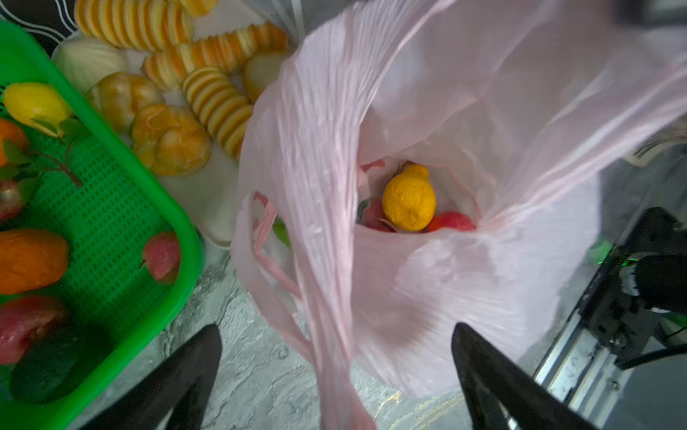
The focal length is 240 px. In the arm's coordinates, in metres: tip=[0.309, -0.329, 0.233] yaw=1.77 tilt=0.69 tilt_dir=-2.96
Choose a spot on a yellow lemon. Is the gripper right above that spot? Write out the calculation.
Yellow lemon: pixel (409, 202)
Where the gripper would land: (333, 284)
Error right in the picture ≈ 0.092 m
Error up in the picture ≈ 0.090 m
Picture right, in the arm's axes = (cos(yaw), sin(yaw)) = (cos(1.77), sin(1.77)) = (-0.198, 0.980)
Picture up, in the arm's axes = (-sin(yaw), cos(yaw)) = (-0.980, -0.198)
Move = error right · picture right + error up · picture up = 0.092 · (-0.198, 0.980) + 0.090 · (-0.980, -0.198) = (-0.106, 0.072) m
New position = tip + move = (0.309, -0.329) + (-0.106, 0.072) = (0.203, -0.257) m
Distance to move = √((-0.106)² + 0.072²) = 0.128 m
Lined up (within 0.02 m)? 0.128 ≥ 0.02, so no
